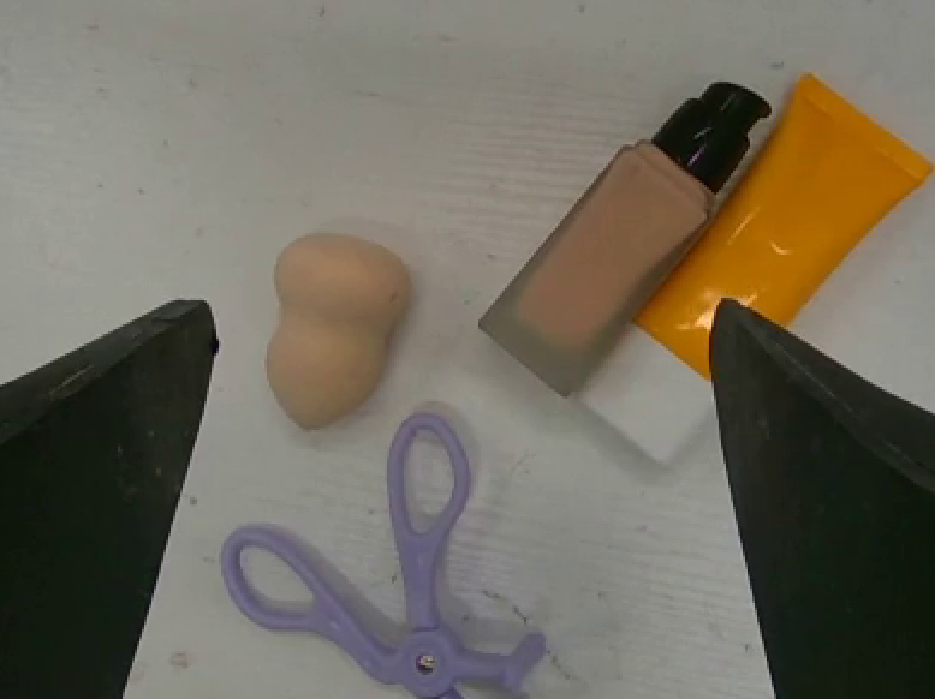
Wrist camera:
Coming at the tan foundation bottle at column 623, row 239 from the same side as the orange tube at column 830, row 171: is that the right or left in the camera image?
Right
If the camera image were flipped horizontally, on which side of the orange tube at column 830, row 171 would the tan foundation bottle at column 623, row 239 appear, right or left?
Right
